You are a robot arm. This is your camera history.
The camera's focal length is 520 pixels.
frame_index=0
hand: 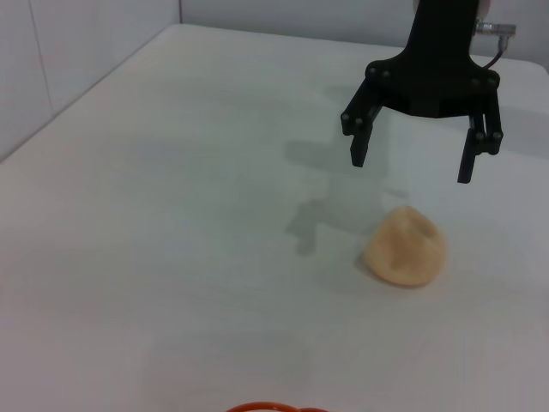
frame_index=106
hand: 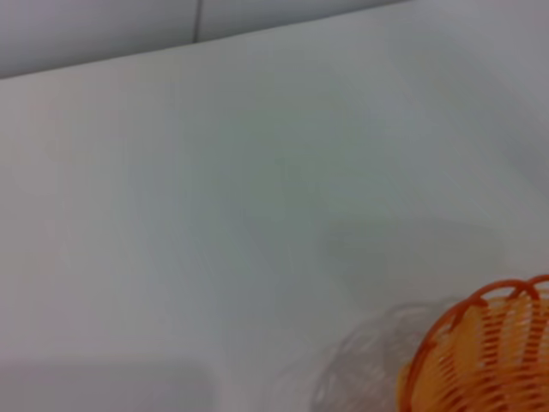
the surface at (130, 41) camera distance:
333 millimeters
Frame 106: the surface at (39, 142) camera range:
270 millimeters
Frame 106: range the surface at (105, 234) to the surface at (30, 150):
62 millimeters
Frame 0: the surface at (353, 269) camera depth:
407 millimeters
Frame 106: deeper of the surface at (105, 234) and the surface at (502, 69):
the surface at (502, 69)
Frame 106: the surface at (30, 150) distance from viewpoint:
266 millimeters
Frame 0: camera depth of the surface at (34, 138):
531 millimeters
